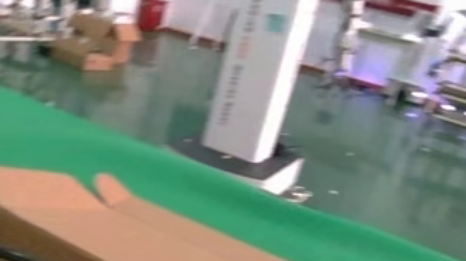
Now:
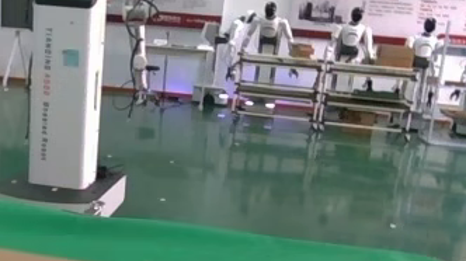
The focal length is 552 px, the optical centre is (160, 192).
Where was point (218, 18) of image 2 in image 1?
[434, 8]
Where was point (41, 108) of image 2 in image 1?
[231, 71]
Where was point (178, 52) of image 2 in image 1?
[380, 38]
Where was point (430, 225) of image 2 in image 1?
out of view
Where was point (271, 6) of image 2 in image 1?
out of view
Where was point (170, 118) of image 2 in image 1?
[354, 107]
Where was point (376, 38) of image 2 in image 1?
out of view
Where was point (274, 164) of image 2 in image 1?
[460, 180]
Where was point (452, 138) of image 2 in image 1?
out of view
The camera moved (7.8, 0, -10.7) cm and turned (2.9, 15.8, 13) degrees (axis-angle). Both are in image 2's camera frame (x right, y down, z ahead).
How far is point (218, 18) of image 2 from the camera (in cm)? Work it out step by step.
Same point in image 1: (434, 8)
Lens distortion: small
With the camera's turn undone = (434, 8) rotated by (-2.9, -15.8, -13) degrees = (222, 17)
Disparity in x = 222 − 218 = 4 px, too small to triangulate
Depth by eye ≈ 628.9 cm
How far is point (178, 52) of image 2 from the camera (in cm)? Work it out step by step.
Same point in image 1: (380, 38)
Lens distortion: small
With the camera's turn undone = (380, 38) rotated by (-2.9, -15.8, -13) degrees = (183, 50)
Disparity in x = 183 − 178 = 5 px, too small to triangulate
Depth by eye ≈ 636.0 cm
